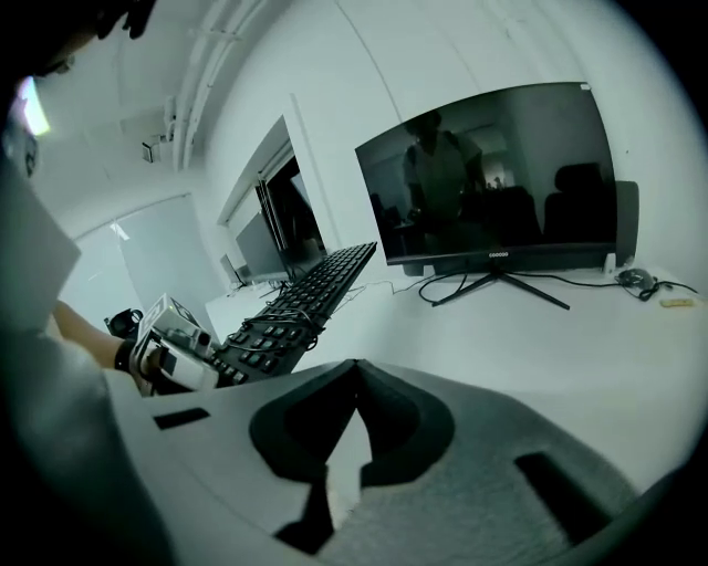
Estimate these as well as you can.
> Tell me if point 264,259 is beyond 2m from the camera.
no
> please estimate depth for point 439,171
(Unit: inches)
approx. 12.9in
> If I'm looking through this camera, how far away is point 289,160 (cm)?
approx. 108.7cm
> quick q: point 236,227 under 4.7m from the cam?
yes
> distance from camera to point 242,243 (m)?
approx. 1.051m
